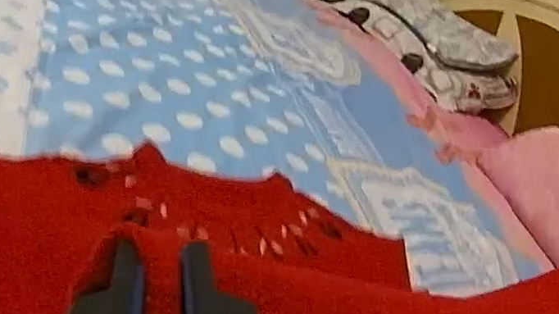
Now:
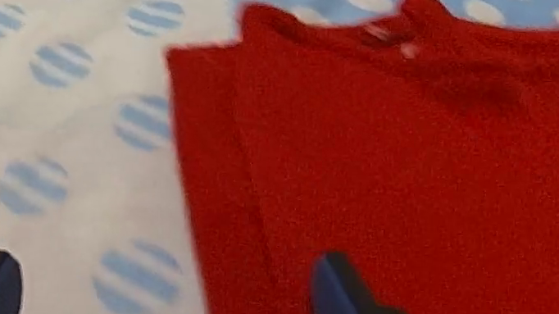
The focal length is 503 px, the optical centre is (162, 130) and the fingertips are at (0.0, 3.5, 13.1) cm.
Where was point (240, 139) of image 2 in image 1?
[11, 210]
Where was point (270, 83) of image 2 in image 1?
[33, 185]
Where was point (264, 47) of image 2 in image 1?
[39, 168]
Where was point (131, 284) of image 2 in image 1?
out of view
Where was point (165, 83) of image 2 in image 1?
out of view
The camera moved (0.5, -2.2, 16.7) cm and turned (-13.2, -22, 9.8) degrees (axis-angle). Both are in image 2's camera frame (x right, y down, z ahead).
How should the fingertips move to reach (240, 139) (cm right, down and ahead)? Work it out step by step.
Match in image 1: (11, 210)
Lens distortion: too large to triangulate
Depth: about 17.3 cm
Right of the camera = (x - centre x) * depth / focal length = (240 - 162) * 17.3 / 503 = 2.7 cm
Down from the camera = (y - centre y) * depth / focal length = (139 - 130) * 17.3 / 503 = 0.3 cm
From the fingertips = (right, down, depth) - fingertips = (2.7, 0.3, 17.3) - (0.0, 3.5, 13.1) = (2.7, -3.2, 4.2) cm
Would closing now pinch that exact spot? no
